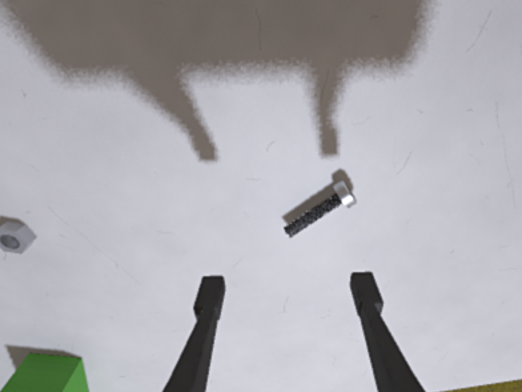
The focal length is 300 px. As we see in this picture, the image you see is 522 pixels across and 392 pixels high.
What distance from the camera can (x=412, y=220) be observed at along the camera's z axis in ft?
0.581

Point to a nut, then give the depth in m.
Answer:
(12,243), 0.189 m

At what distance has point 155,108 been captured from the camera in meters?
0.155

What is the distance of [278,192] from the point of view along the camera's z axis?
17.2cm

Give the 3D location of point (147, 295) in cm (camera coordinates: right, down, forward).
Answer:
(-7.9, 7.0, 21.2)

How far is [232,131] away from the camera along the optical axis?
0.518 feet

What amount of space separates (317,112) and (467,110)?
0.076 m

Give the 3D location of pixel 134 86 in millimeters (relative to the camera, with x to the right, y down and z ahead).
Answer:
(-57, -50, 151)

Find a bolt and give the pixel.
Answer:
[322,208]

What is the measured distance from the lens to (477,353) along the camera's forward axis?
23.5 centimetres

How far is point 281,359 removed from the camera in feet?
0.796

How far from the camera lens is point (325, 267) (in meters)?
0.196

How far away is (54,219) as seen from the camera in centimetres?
18.6

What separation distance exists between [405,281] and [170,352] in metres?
0.194
